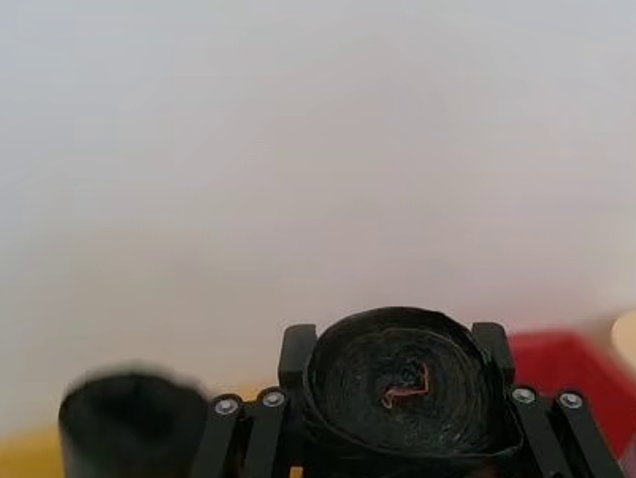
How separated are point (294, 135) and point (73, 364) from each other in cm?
15.3

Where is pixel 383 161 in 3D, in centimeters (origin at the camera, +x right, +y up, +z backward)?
(3.3, 3.9, -31.8)

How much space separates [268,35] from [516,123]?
0.477 feet

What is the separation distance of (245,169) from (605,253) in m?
0.259

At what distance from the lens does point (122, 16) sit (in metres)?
0.253

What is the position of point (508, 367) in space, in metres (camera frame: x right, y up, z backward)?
(0.049, -0.033, -0.154)

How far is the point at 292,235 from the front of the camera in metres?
0.314

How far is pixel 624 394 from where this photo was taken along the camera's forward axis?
1.291ft

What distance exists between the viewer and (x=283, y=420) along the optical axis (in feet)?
0.485

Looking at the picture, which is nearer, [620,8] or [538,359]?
[620,8]

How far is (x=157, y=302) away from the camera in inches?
12.01

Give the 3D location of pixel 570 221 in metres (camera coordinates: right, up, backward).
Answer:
(0.160, 0.011, -0.385)

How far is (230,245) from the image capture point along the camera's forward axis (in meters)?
0.304

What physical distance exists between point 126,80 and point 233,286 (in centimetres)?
10.7

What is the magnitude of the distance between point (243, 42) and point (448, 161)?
0.123m

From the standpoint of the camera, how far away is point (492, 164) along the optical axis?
0.344m

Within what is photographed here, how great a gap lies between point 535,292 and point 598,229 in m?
0.060

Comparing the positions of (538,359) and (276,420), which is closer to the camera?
(276,420)

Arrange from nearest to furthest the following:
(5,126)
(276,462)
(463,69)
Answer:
(276,462) → (5,126) → (463,69)

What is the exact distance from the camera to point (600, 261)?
1.347 feet

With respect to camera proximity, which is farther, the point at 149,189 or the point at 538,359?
the point at 538,359

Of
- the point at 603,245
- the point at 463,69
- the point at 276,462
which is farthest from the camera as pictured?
the point at 603,245

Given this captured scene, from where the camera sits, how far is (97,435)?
0.190 meters
